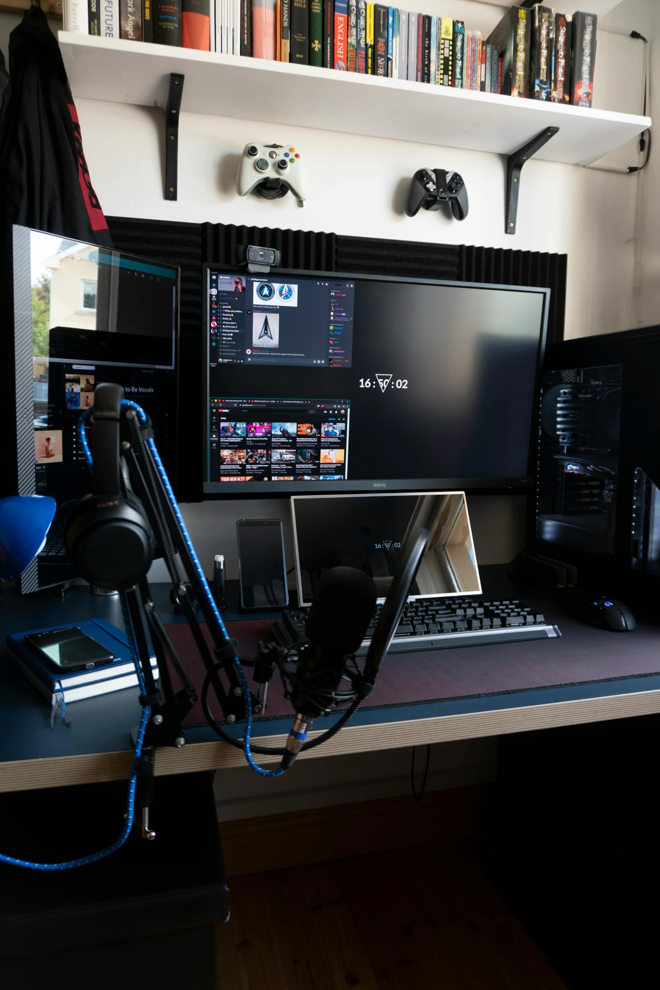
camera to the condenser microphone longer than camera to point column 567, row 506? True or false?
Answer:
False.
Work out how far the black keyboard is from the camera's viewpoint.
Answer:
In camera coordinates, the black keyboard has a depth of 1.26 m.
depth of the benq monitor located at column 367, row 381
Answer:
The scene depth at the benq monitor located at column 367, row 381 is 1.51 m.
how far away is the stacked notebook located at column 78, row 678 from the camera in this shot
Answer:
The range from the camera to the stacked notebook located at column 78, row 678 is 1.02 m.
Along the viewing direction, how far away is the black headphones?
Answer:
In this image, the depth of the black headphones is roughly 0.76 m.
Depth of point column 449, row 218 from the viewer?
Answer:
In this image, the depth of point column 449, row 218 is roughly 1.77 m.
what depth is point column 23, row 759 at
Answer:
Point column 23, row 759 appears at a camera distance of 0.88 m.
